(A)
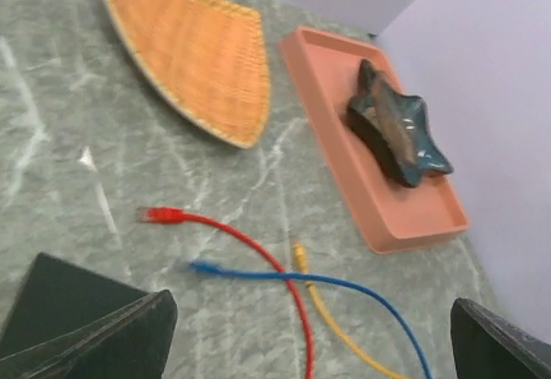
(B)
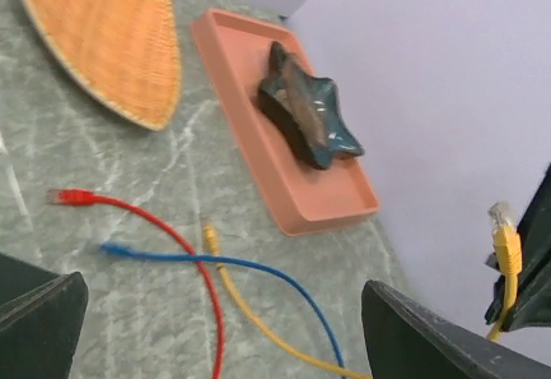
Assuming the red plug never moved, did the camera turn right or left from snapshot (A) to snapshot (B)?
Right.

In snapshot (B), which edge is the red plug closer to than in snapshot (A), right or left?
Left.

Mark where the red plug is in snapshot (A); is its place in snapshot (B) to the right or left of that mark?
Left.

